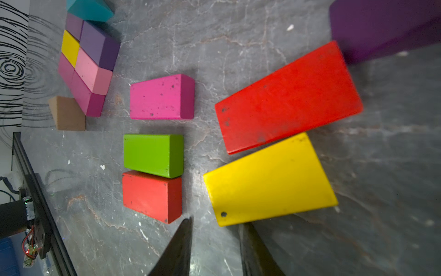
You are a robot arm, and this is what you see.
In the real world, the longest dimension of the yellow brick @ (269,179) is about 60 millimetres.
